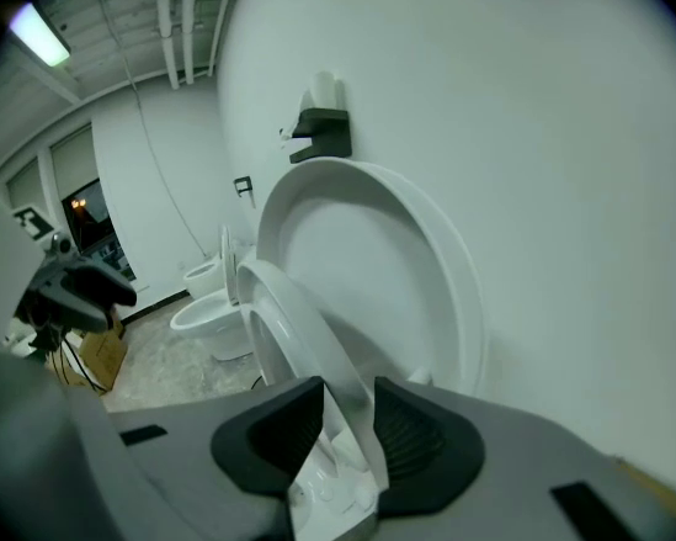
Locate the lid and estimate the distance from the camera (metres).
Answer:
(368,261), 0.169 metres

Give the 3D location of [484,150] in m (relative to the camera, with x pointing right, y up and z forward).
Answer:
(0.185, 0.159, 0.180)

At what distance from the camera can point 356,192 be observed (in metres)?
0.157

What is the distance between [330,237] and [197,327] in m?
1.175

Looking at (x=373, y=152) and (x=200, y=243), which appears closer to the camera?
(x=373, y=152)

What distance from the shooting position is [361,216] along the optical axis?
0.534ft

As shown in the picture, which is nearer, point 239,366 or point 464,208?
point 464,208

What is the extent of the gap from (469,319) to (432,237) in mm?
50

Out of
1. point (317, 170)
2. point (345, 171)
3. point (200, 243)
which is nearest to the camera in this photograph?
point (345, 171)

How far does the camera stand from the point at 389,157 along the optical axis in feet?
1.010

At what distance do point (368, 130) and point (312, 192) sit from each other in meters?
0.234

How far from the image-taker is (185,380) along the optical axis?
99.7 cm

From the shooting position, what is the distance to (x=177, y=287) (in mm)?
2047

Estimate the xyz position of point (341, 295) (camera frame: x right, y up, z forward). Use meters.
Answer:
(0.004, -0.029, 0.216)

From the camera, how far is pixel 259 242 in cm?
29.2

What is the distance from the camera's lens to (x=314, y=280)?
0.256 m

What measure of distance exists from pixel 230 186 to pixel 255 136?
61.08 inches

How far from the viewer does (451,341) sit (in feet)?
0.376

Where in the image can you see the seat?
(285, 316)
